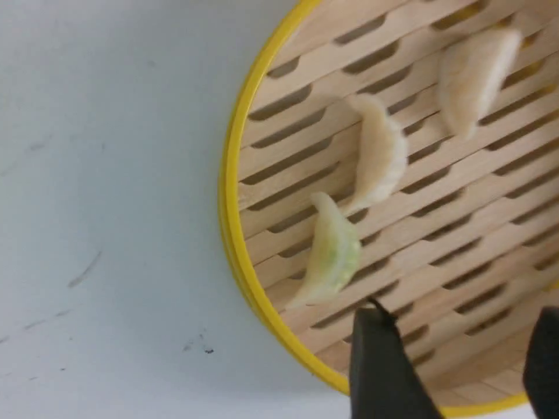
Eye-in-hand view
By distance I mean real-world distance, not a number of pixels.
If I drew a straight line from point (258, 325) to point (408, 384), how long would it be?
Looks like 20.6cm.
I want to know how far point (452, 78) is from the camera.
About 27.5cm.
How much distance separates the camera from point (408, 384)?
That's 8.4cm.
